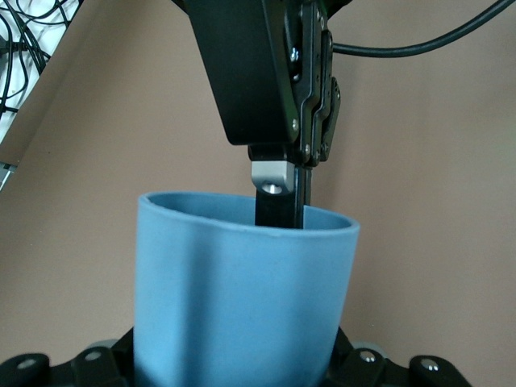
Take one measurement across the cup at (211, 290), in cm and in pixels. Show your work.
Real span ≈ 7.2 cm
Endpoints: (136, 288), (345, 294)
Span in the image = sqrt((345 - 136)^2 + (294 - 288)^2) = 209 px
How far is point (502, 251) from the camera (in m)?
0.506
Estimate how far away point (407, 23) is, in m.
0.637
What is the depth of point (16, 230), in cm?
46.1
